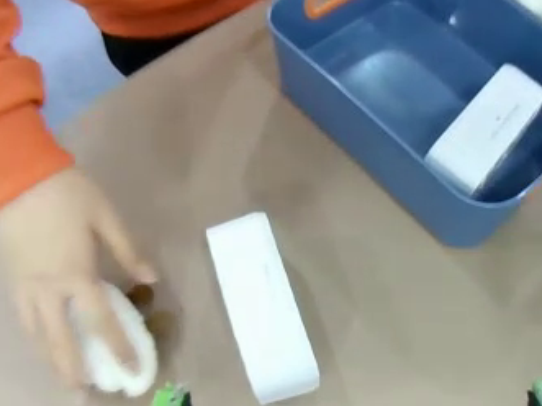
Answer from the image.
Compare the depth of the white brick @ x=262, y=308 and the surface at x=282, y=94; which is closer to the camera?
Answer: the white brick @ x=262, y=308
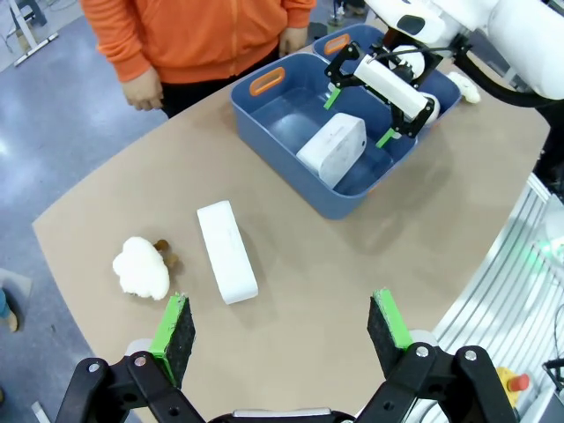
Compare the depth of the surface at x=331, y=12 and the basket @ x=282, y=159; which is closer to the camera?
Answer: the basket @ x=282, y=159
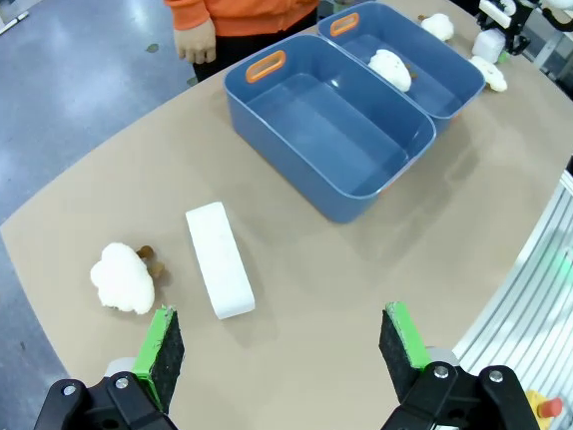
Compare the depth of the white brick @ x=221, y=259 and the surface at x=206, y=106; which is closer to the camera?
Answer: the white brick @ x=221, y=259
